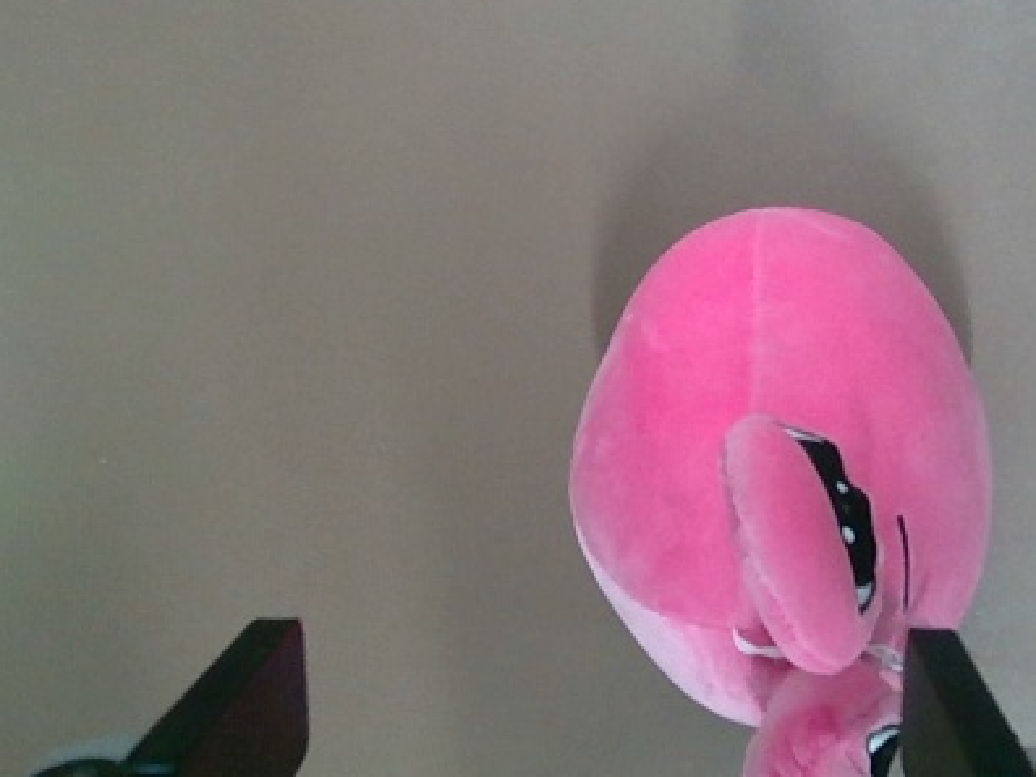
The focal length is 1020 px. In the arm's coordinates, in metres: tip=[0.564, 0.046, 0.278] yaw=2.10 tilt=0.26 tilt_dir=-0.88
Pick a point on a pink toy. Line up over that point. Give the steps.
Pink toy: pixel (780, 477)
Where the gripper would land: (717, 514)
Gap right in the image ≈ 0.015 m
Gap up in the image ≈ 0.010 m
Image right, in the arm's axes = (cos(yaw), sin(yaw)) = (cos(2.10), sin(2.10)) = (-0.505, 0.863)
Image up, in the arm's axes = (-sin(yaw), cos(yaw)) = (-0.863, -0.505)
Move = gap right · image right + gap up · image up = 0.015 · (-0.505, 0.863) + 0.010 · (-0.863, -0.505) = (-0.016, 0.008) m
Target = tip + move = (0.564, 0.046) + (-0.016, 0.008) = (0.548, 0.054) m
Distance to move = √((-0.016)² + 0.008²) = 0.018 m
Lined up to begin with (within 0.02 m)? 0.018 < 0.02, so yes
